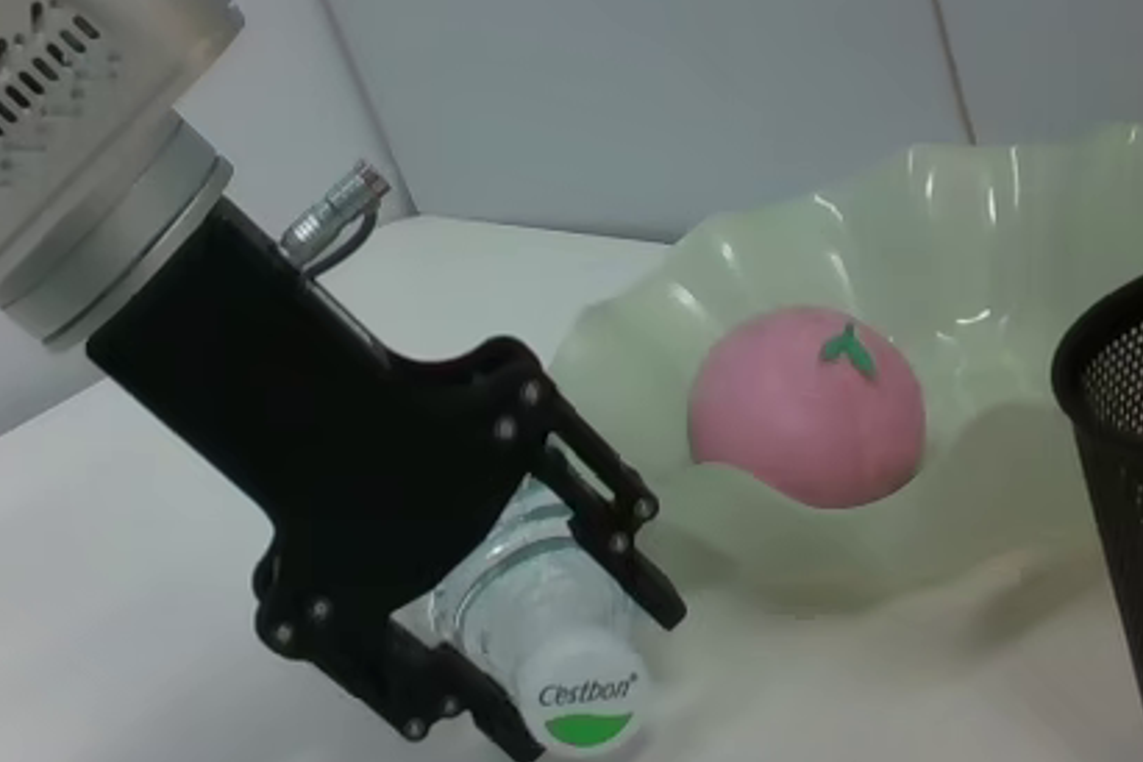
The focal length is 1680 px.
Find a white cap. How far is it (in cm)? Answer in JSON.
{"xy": [588, 702], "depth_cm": 39.6}
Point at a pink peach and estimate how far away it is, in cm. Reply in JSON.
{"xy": [805, 401], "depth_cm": 45.8}
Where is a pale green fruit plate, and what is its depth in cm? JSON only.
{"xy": [1099, 232], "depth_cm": 52.2}
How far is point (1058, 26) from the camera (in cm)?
53.4
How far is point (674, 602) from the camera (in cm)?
41.9
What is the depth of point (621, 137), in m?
0.744
